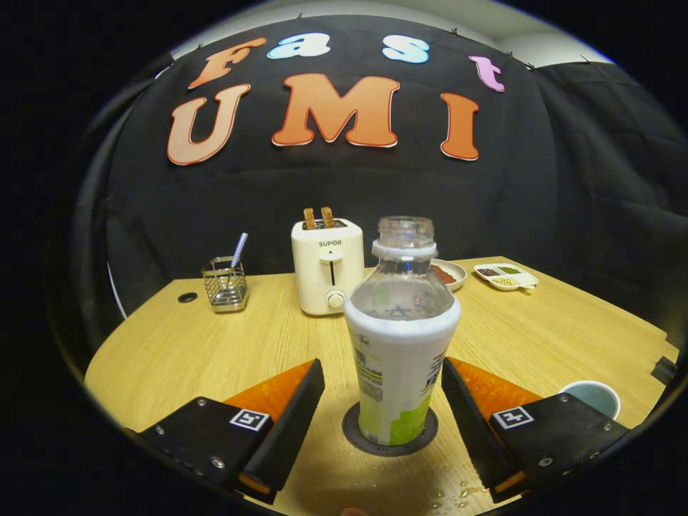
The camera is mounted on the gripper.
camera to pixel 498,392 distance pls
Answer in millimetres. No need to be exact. 79
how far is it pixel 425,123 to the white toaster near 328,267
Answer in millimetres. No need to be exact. 619
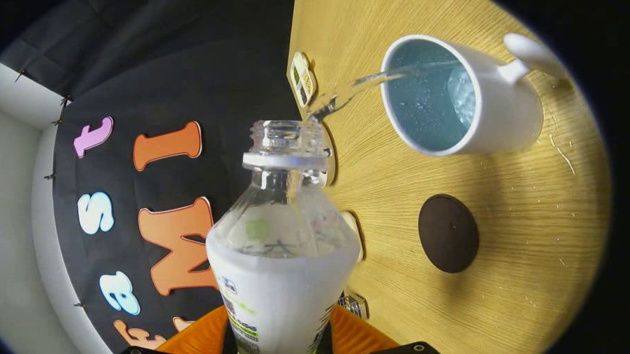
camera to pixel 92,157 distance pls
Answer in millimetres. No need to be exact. 683
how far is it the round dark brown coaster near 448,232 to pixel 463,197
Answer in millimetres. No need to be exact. 64
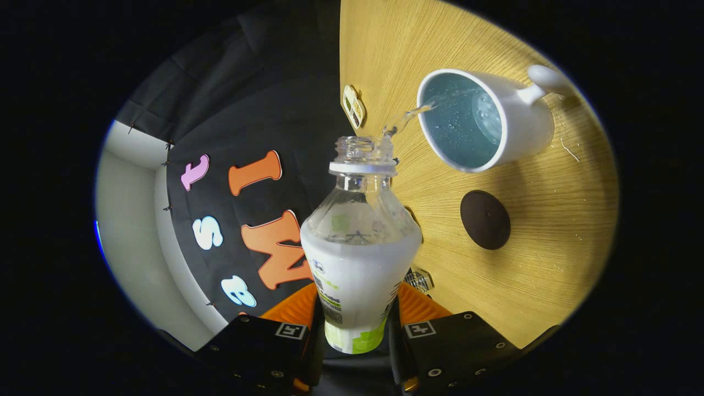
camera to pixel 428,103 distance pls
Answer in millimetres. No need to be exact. 162
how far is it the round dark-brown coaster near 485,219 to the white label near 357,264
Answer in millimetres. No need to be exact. 290
